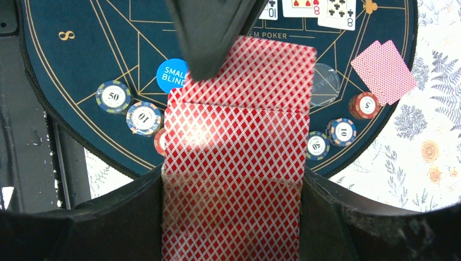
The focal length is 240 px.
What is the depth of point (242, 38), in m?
0.11
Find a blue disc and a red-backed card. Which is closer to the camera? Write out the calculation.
Blue disc: pixel (172, 70), depth: about 31.4 cm
Red-backed card: pixel (263, 80), depth: about 11.2 cm
Compare the depths: 11.2 < 31.4
Closer to the camera: red-backed card
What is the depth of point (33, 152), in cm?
29.3
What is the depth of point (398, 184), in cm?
37.5
